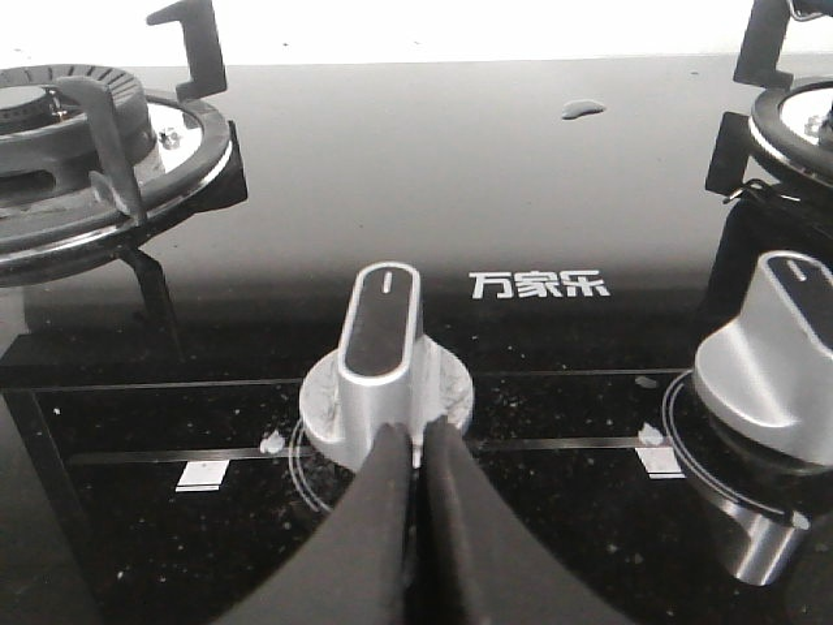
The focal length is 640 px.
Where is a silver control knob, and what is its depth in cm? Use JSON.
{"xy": [764, 367], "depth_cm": 16.0}
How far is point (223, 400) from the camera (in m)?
0.191
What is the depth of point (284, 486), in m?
0.165
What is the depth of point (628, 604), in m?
0.137
